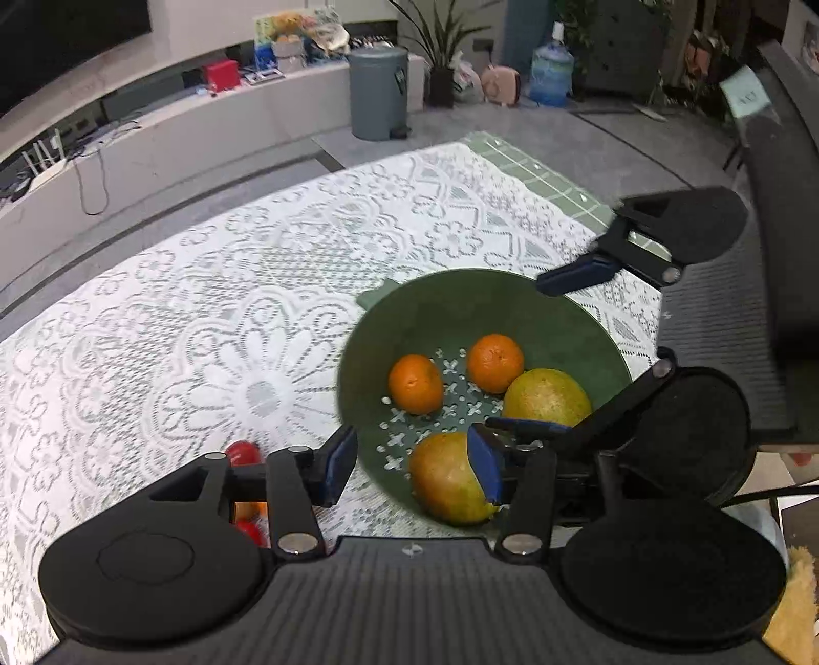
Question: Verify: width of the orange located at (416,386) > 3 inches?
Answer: nope

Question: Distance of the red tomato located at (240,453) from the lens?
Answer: It's 9.8 inches away.

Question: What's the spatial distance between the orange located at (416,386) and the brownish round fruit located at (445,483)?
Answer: Best guess: 3.1 inches.

